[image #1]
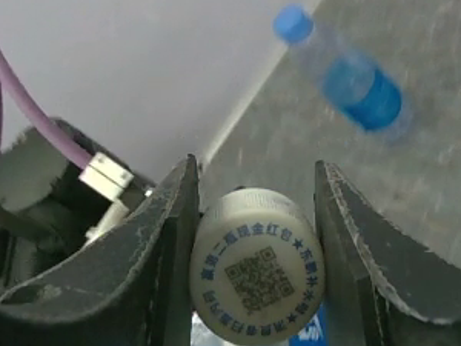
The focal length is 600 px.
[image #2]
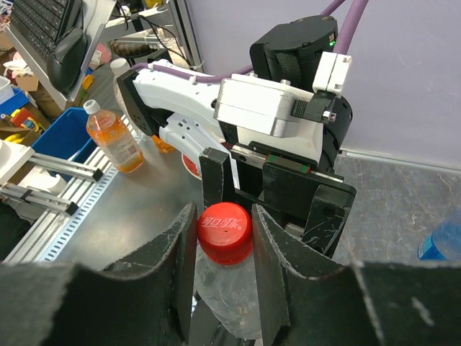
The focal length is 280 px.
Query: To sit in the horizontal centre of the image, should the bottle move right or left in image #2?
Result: right
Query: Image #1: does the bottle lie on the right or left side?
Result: right
